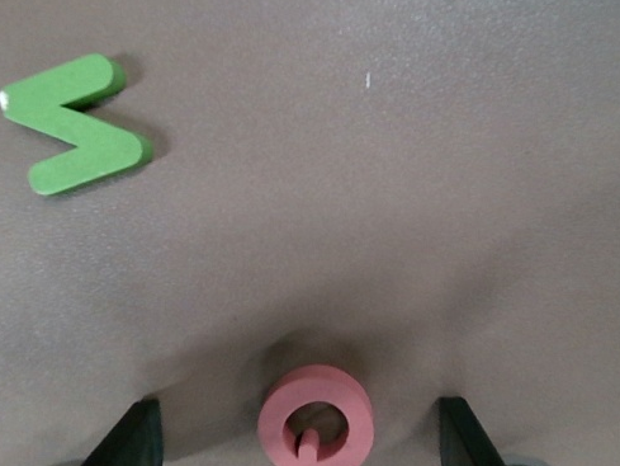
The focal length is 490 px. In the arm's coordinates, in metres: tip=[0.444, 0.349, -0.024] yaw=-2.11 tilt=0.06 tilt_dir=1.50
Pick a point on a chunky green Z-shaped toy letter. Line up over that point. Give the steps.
Chunky green Z-shaped toy letter: pixel (43, 102)
Spot straight below the gripper: (300, 409)
Error right in the image ≈ -0.061 m
Error up in the image ≈ 0.099 m
Image right, in the arm's axes = (cos(yaw), sin(yaw)) = (cos(-2.11), sin(-2.11)) = (-0.513, -0.858)
Image up, in the arm's axes = (-sin(yaw), cos(yaw)) = (0.858, -0.513)
Move = error right × image right + error up × image up = -0.061 × (-0.513, -0.858) + 0.099 × (0.858, -0.513) = (0.116, 0.002) m
Goal = tip + move = (0.444, 0.349) + (0.116, 0.002) = (0.560, 0.351) m
Distance to move = √(0.116² + 0.002²) = 0.116 m
Lined up before the move (within 0.02 m)? 0.116 ≥ 0.02, so no
